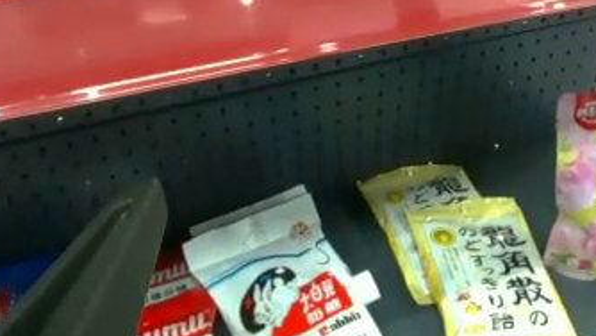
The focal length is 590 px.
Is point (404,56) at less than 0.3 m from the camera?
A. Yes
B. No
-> B
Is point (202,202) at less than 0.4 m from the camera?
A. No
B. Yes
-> A
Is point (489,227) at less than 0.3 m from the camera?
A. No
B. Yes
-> A
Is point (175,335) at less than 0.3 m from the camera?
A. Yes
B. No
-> B
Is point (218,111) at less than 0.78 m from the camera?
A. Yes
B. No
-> A
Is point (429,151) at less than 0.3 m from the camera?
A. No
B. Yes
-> A
